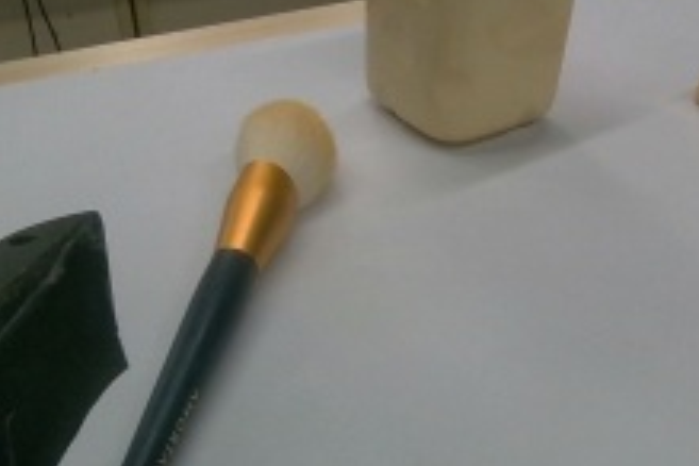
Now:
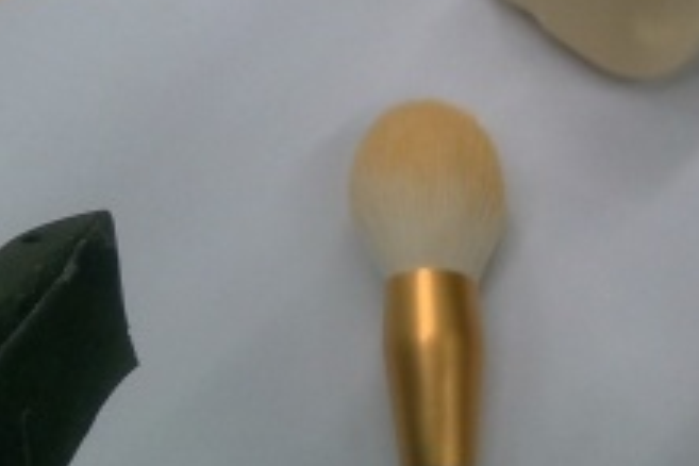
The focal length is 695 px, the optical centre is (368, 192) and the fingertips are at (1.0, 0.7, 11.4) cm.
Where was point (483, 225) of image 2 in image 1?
[310, 155]
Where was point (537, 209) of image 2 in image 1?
[362, 191]
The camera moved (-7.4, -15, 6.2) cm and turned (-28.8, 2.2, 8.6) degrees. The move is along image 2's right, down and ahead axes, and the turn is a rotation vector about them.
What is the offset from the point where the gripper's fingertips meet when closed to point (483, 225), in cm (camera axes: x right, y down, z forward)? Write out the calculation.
In image 1: (310, 155)
Lens distortion: small
Without the rotation = (310, 155) rotated by (28.8, -2.2, -8.6) degrees = (235, -225)
Parallax in y = -225 − 225 = -450 px
Pixels from centre = -225 − 192 = -417 px
Depth = (focal length × move down − pixels from centre × move ahead) ÷ parallax = (695 × (-15) − (-417) × 6.2) ÷ (-450) = (-10425 − (-2585.4)) ÷ (-450) = -7839.6 ÷ (-450) = 17.4 cm
Right of the camera = (x − centre x) × depth ÷ focal length = (483 − 368) × 17.4 ÷ 695 = 2.9 cm
Down from the camera = (y − centre y) × depth ÷ focal length = (225 − 192) × 17.4 ÷ 695 = 0.8 cm
Offset = (right, down, depth) − fingertips = (2.9, 0.8, 17.4) − (1.0, 0.7, 11.4) = (1.9, 0.1, 6.0) cm
Would the fingertips close on that exact spot? no
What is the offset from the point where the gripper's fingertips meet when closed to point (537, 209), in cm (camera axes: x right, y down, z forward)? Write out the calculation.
In image 1: (362, 191)
Lens distortion: small
Without the rotation = (362, 191) rotated by (28.8, -2.2, -8.6) degrees = (303, -187)
Parallax in y = -187 − 209 = -396 px
Pixels from centre = -187 − 192 = -379 px
Depth = (focal length × move down − pixels from centre × move ahead) ÷ parallax = (695 × (-15) − (-379) × 6.2) ÷ (-396) = (-10425 − (-2349.8)) ÷ (-396) = -8075.2 ÷ (-396) = 20.4 cm
Right of the camera = (x − centre x) × depth ÷ focal length = (537 − 368) × 20.4 ÷ 695 = 5.0 cm
Down from the camera = (y − centre y) × depth ÷ focal length = (209 − 192) × 20.4 ÷ 695 = 0.5 cm
Offset = (right, down, depth) − fingertips = (5.0, 0.5, 20.4) − (1.0, 0.7, 11.4) = (4.0, -0.2, 9.0) cm
Would the fingertips close on that exact spot? no
